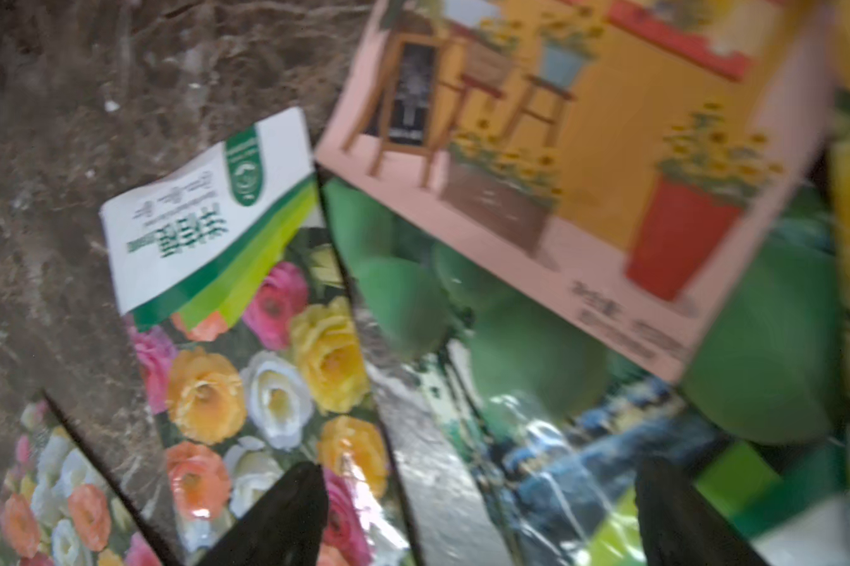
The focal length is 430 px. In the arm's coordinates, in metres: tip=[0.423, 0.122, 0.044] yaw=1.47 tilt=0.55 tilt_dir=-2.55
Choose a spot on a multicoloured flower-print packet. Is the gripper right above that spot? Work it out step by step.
Multicoloured flower-print packet: pixel (73, 556)
Where the gripper would land: (516, 425)
Error right in the picture ≈ -0.230 m
Error up in the picture ≈ -0.105 m
Picture right, in the arm's axes = (cos(yaw), sin(yaw)) = (cos(1.47), sin(1.47)) = (0.101, 0.995)
Picture up, in the arm's axes = (-sin(yaw), cos(yaw)) = (-0.995, 0.101)
Move = error right × picture right + error up × picture up = -0.230 × (0.101, 0.995) + (-0.105) × (-0.995, 0.101) = (0.081, -0.239) m
Target = tip + move = (0.423, 0.122) + (0.081, -0.239) = (0.504, -0.117) m
Length of the move = √(0.081² + (-0.239)²) = 0.252 m
Lined up (within 0.02 m)? 0.252 ≥ 0.02, so no
